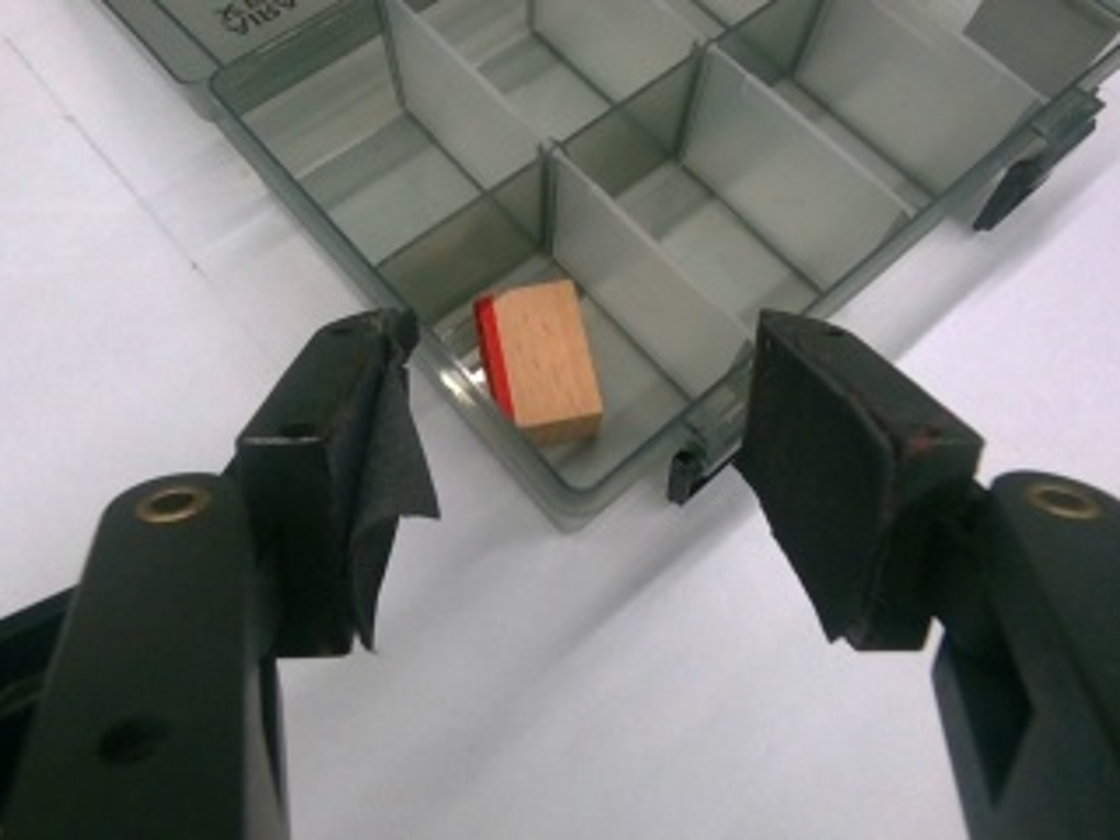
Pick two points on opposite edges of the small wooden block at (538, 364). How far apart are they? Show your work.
True size: about 3.7 cm
Edge pixels: (521, 290), (557, 443)
Apparent size = sqrt((557 - 521)^2 + (443 - 290)^2) = 157 px
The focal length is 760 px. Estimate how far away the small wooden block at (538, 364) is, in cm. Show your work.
Distance = focal length * true size / apparent size = 760 * 3.7 / 157 = 17.9 cm
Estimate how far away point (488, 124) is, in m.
0.18
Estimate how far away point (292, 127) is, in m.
0.22
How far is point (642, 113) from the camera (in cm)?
18.2
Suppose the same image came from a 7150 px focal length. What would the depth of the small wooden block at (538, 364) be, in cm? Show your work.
Distance = focal length * true size / apparent size = 7150 * 3.7 / 157 = 168.5 cm
